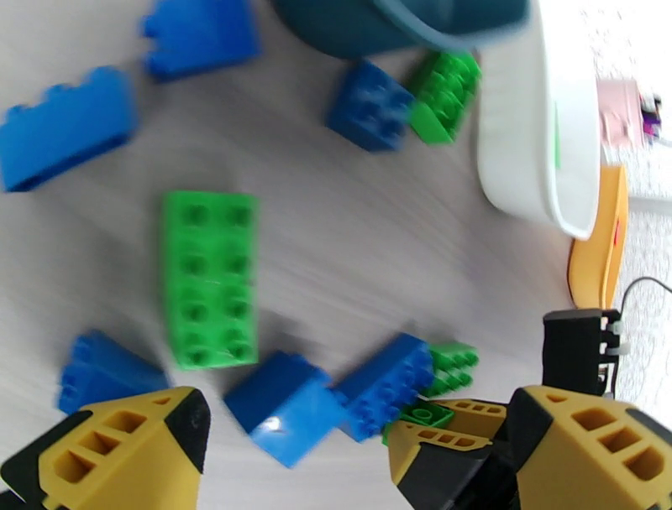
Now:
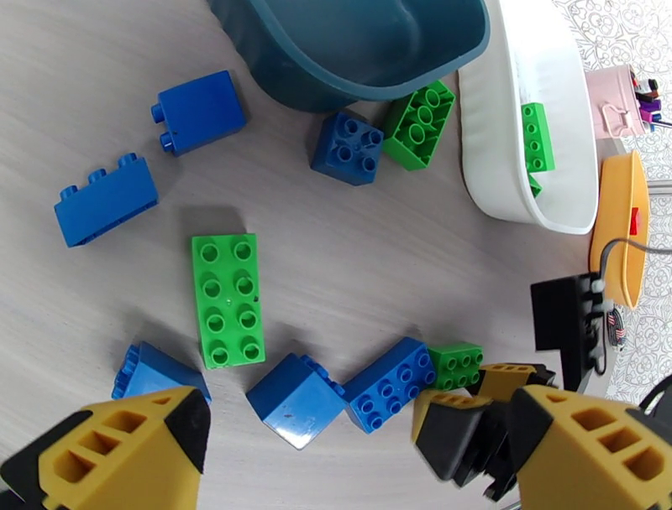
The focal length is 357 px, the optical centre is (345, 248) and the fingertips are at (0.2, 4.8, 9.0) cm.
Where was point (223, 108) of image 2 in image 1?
[231, 29]
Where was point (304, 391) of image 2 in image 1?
[301, 399]
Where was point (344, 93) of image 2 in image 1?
[405, 29]
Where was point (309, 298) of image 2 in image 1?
[306, 283]
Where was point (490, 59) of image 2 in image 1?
[518, 44]
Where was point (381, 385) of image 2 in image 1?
[379, 389]
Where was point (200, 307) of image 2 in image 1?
[175, 287]
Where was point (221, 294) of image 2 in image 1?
[205, 271]
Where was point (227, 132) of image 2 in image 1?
[233, 59]
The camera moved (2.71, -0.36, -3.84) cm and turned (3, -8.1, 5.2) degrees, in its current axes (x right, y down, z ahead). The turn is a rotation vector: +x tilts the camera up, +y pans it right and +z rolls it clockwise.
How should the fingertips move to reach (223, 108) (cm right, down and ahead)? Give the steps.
In image 1: (231, 29)
Lens distortion: too large to triangulate
Depth: about 15.5 cm
Right of the camera: about -6.0 cm
Down from the camera: about -6.8 cm
From the fingertips = (right, down, depth) - fingertips = (-6.0, -6.8, 15.5) - (0.2, 4.8, 9.0) = (-6.2, -11.6, 6.5) cm
Between the fingers? no
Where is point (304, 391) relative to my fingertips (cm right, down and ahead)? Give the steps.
In image 1: (301, 399)
Lens distortion: small
With the camera's turn undone = (301, 399) rotated by (-3, 8.1, -5.2) degrees = (366, 422)
Parallax in x = 366 - 304 = 62 px
Pixels from centre = 366 - 345 = 21 px
Depth = (focal length * move right - pixels from centre * move ahead) / parallax = (357 * 2.71 - 21 * (-3.84)) / 62 = (967.47 - (-80.64)) / 62 = 1048.11 / 62 = 16.9 cm
Right of the camera: about -2.1 cm
Down from the camera: about 7.3 cm
From the fingertips = (right, down, depth) - fingertips = (-2.1, 7.3, 16.9) - (0.2, 4.8, 9.0) = (-2.3, 2.5, 7.9) cm
Between the fingers? no
